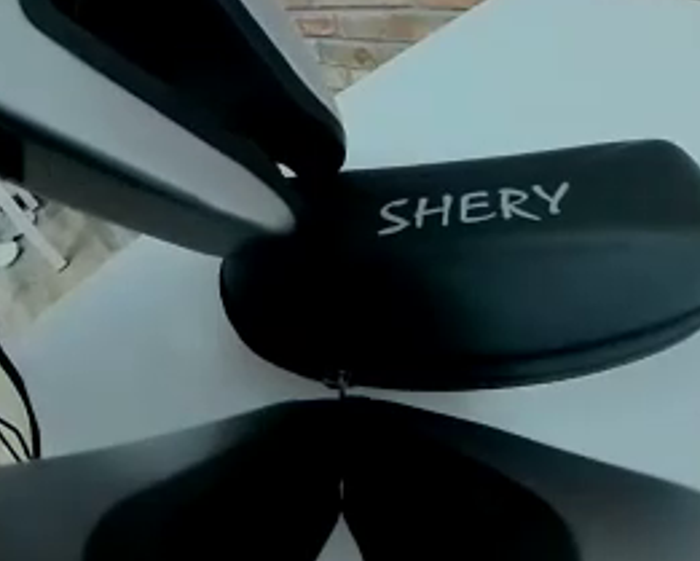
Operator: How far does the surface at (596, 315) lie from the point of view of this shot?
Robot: 8.6 cm
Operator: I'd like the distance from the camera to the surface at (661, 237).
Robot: 8.3 cm
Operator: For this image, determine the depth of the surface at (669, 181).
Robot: 9.1 cm
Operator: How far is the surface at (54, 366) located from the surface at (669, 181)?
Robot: 24.4 cm
